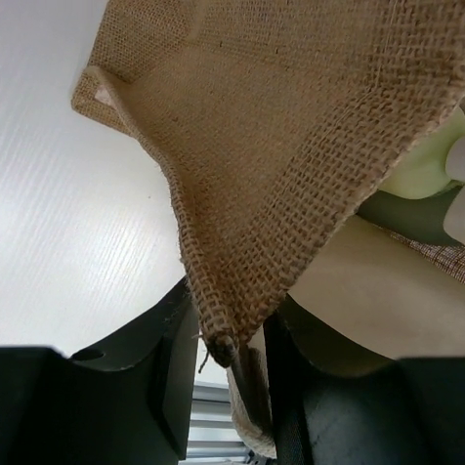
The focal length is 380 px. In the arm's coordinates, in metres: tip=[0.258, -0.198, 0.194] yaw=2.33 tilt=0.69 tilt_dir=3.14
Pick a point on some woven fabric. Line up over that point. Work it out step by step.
Woven fabric: pixel (274, 109)
Spot straight below the gripper: (113, 181)
Offset right in the image: about 0.010 m
Offset up in the image: about 0.065 m
Image right, in the arm's axes = (cos(yaw), sin(yaw)) = (cos(2.33), sin(2.33)) = (-0.688, 0.725)
Image up, in the arm's axes = (-sin(yaw), cos(yaw)) = (-0.725, -0.688)
Move = offset right * image right + offset up * image up = 0.010 * (-0.688, 0.725) + 0.065 * (-0.725, -0.688) = (-0.054, -0.037) m
New position = tip + move = (0.258, -0.198) + (-0.054, -0.037) = (0.204, -0.235) m
Length of the move = sqrt((-0.054)^2 + (-0.037)^2) = 0.065 m
Already lined up (within 0.02 m)? 0.065 >= 0.02, so no
